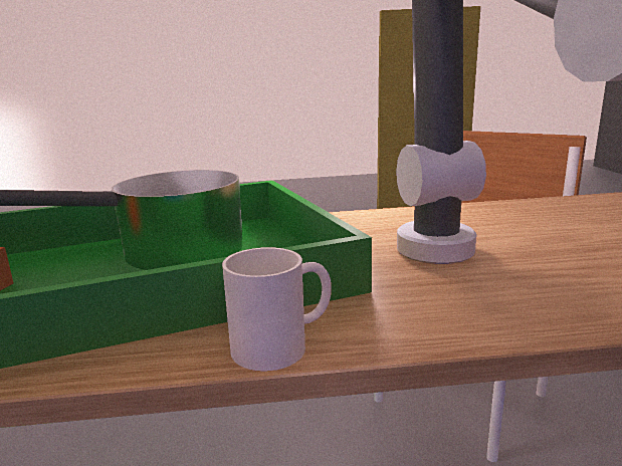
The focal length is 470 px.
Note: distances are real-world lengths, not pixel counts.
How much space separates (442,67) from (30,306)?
1.898 ft

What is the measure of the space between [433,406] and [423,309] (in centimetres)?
114.7

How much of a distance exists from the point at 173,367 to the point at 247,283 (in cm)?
12.2

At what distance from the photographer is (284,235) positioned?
0.834m

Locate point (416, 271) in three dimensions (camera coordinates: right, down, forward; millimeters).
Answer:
(147, 54, 673)

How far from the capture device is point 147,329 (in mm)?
511

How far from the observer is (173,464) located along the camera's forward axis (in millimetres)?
1343

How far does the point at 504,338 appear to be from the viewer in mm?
501

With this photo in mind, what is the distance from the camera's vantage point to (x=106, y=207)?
2.695 ft

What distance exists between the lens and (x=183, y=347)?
494 millimetres

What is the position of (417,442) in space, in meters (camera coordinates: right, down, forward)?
(0.314, 0.619, 1.421)

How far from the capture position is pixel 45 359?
18.79 inches

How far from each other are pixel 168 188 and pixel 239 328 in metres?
0.467

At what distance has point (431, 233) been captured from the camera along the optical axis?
0.708 m
